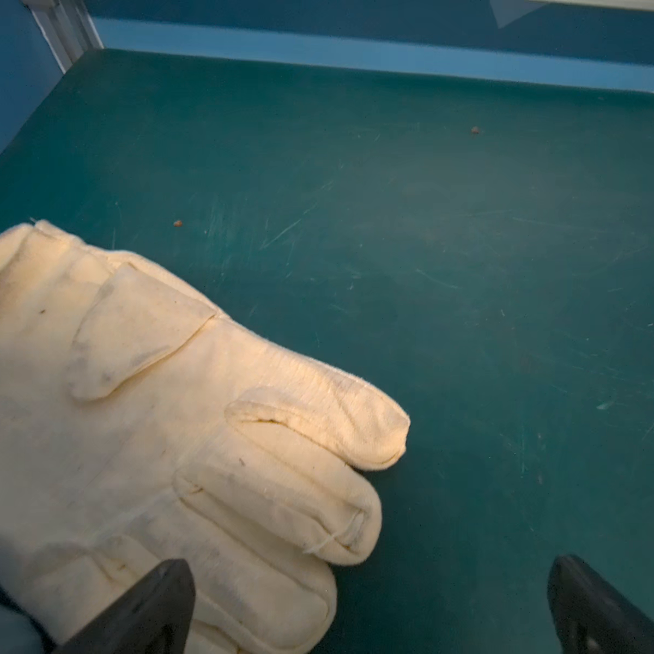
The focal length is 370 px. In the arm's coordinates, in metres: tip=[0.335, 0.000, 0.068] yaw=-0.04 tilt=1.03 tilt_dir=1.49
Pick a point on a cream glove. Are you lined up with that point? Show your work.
Cream glove: pixel (128, 424)
Spot straight below the gripper: (366, 573)
Offset right in the image ~ -0.108 m
Offset up in the image ~ 0.056 m
Image right, in the arm's axes = (cos(yaw), sin(yaw)) = (cos(-0.04), sin(-0.04)) = (0.999, -0.040)
Image up, in the arm's axes = (-sin(yaw), cos(yaw)) = (0.040, 0.999)
Move = offset right * image right + offset up * image up = -0.108 * (0.999, -0.040) + 0.056 * (0.040, 0.999) = (-0.106, 0.060) m
Goal = tip + move = (0.335, 0.000) + (-0.106, 0.060) = (0.229, 0.060) m
Distance to move = sqrt((-0.106)**2 + 0.060**2) = 0.122 m
Lined up (within 0.02 m)? 0.122 >= 0.02, so no
